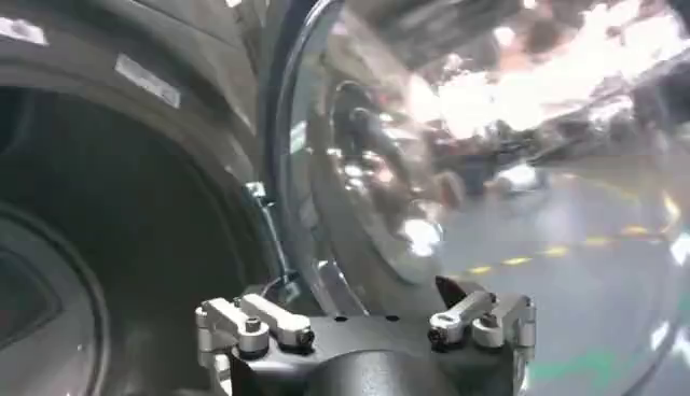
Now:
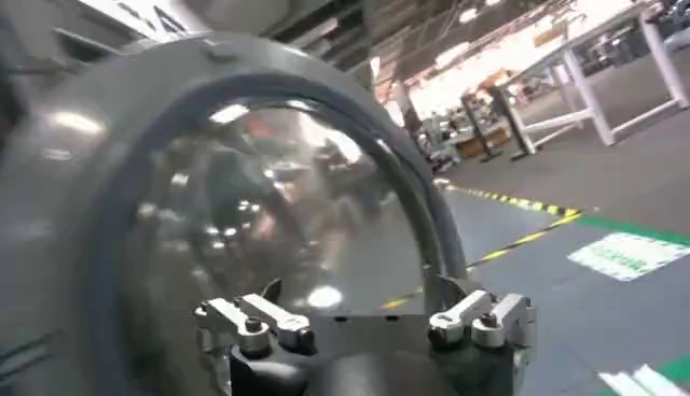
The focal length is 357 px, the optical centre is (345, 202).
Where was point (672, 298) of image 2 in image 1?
out of view
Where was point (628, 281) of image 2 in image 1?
out of view
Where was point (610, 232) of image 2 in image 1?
out of view
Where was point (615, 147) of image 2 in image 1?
out of view
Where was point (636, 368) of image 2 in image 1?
out of view
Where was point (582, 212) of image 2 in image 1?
out of view
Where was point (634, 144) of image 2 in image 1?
out of view
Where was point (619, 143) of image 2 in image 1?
out of view
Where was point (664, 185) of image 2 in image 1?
out of view
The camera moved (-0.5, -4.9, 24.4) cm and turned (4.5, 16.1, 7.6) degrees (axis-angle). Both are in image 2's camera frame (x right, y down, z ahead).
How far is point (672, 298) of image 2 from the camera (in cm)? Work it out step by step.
Match in image 1: out of view, so can't triangulate
Depth by eye ≈ 84.9 cm
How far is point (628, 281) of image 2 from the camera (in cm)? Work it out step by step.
Match in image 1: out of view, so can't triangulate
Depth by eye ≈ 98.8 cm
